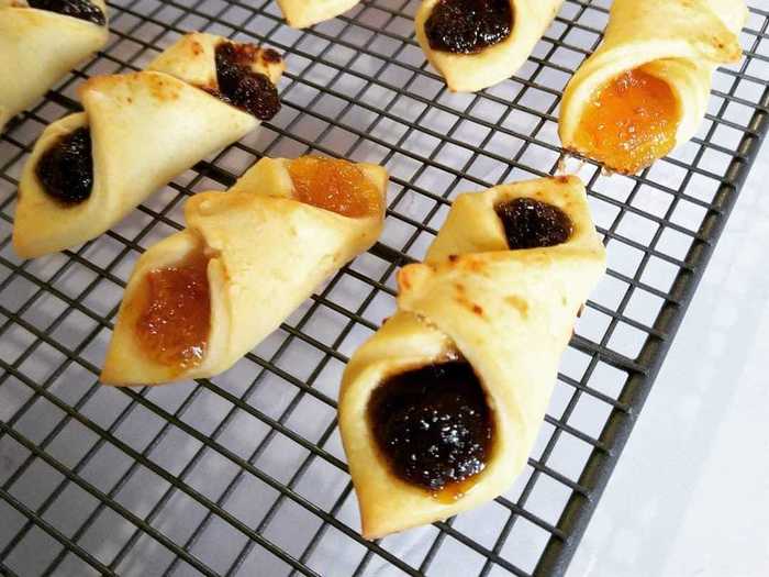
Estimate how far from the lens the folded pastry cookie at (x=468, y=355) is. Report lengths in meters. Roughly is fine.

0.17

